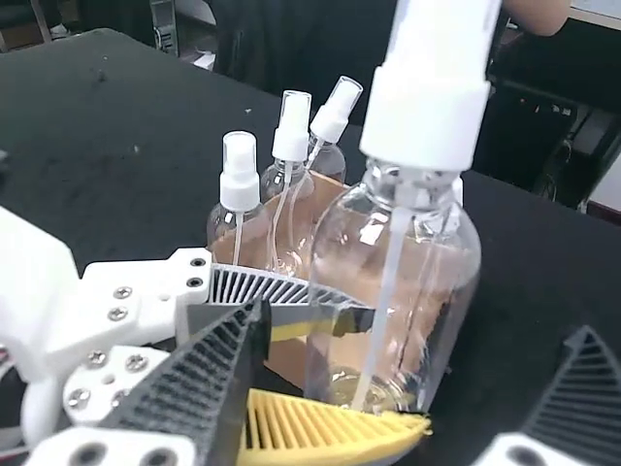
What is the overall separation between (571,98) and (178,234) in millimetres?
1362

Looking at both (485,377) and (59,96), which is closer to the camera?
(485,377)

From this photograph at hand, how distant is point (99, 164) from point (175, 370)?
38.4 centimetres

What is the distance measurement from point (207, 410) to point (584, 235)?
0.42m

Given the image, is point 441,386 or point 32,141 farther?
point 32,141

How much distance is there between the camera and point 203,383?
0.09 metres

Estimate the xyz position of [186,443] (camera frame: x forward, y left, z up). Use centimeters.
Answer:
(7.5, 2.0, -3.6)

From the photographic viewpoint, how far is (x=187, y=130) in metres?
0.48

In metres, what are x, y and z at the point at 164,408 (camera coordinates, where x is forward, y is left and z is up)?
(0.086, 0.027, -0.035)

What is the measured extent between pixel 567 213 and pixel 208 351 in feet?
1.41

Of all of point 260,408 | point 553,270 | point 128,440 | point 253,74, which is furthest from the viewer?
point 253,74

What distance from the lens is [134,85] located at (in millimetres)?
541

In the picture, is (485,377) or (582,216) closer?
(485,377)

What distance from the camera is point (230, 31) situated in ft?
2.24

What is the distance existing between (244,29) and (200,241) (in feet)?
1.45

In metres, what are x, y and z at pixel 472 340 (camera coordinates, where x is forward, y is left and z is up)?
(0.315, -0.119, -0.079)

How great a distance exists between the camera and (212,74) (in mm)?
582

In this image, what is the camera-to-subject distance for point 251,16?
65.9cm

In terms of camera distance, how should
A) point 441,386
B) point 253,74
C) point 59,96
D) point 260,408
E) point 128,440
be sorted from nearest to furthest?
point 128,440 → point 260,408 → point 441,386 → point 59,96 → point 253,74

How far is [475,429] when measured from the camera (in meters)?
0.27

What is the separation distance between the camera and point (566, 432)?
0.08 meters

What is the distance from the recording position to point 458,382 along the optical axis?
29.1cm
